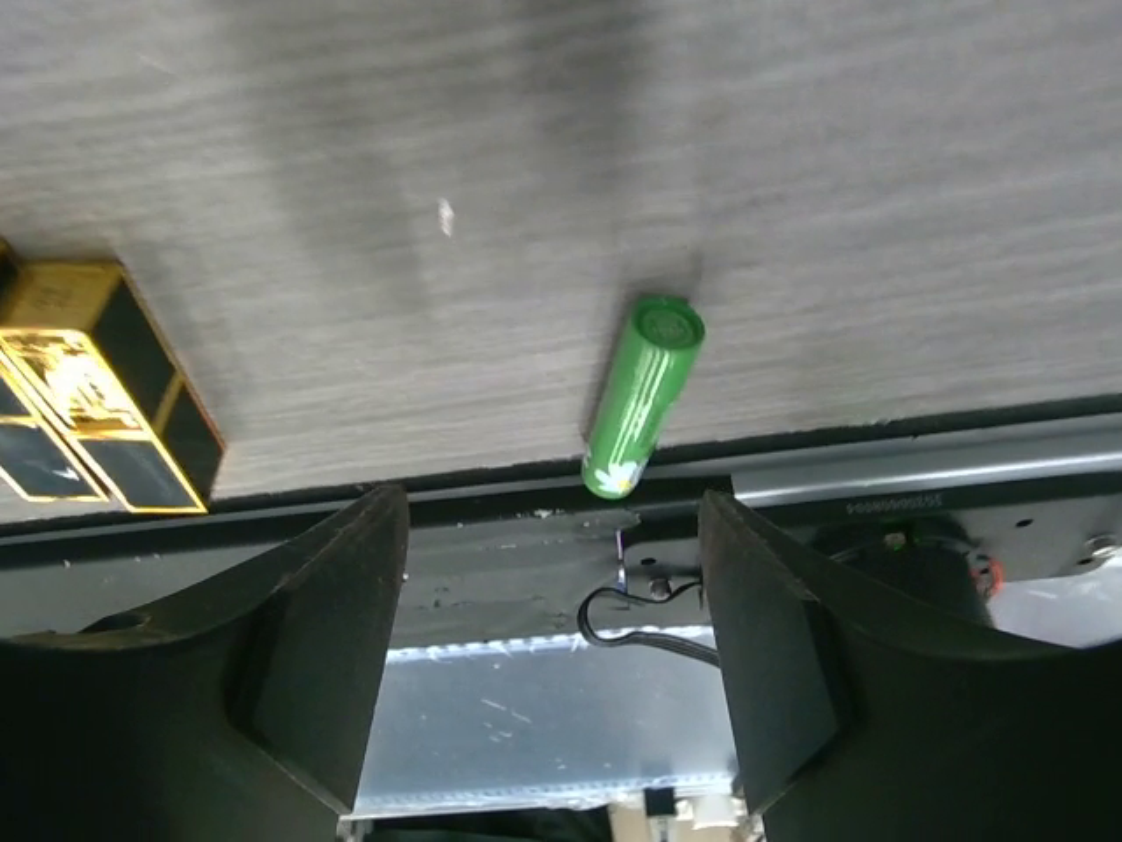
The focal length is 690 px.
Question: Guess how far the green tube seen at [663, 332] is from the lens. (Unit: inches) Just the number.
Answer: 6.5

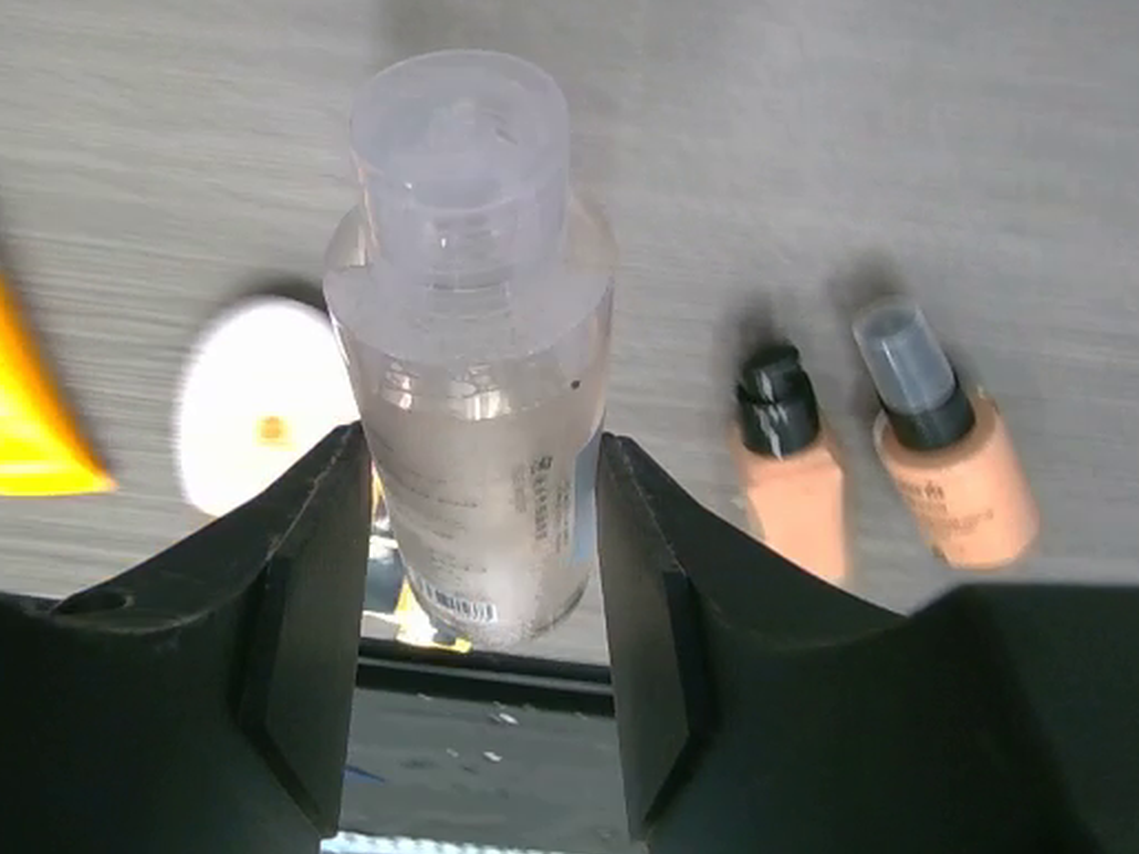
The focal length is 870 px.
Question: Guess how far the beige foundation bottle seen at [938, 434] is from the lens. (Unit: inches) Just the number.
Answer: 9.8

